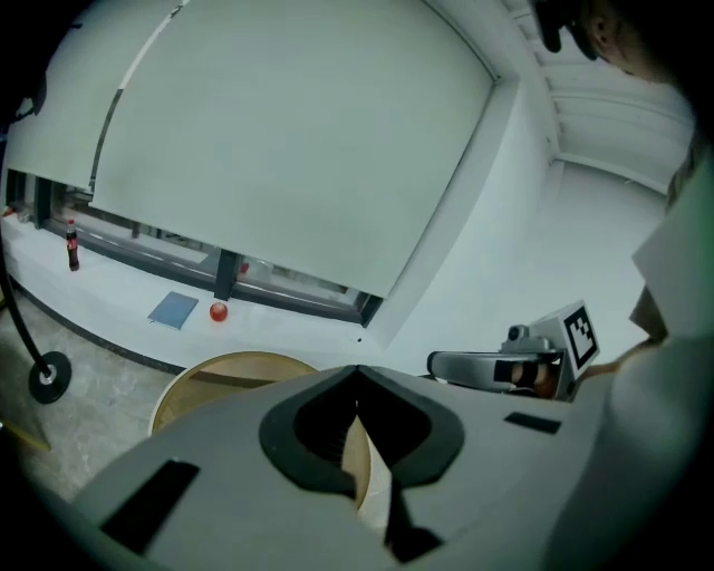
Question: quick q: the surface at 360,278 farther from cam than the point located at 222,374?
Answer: Yes.

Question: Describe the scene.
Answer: A wide-angle view shows a room with white walls and a large window covered by pale blinds. Several items rest on the white windowsill, and a round tan surface sits below it. Part of a person is visible on the right, near a device with a black-and-white square marker.

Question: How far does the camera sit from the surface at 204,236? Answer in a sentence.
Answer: The depth is 52.7 cm.

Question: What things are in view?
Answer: A dark bottle with a red cap, a flat blue item, a round red object, window blinds, a round tan surface, a black round base, a black-and-white marker and part of a person are in view.

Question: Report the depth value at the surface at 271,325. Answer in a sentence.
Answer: It's 77.0 cm away.

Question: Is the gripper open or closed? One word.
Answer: Closed

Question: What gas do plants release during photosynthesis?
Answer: Oxygen

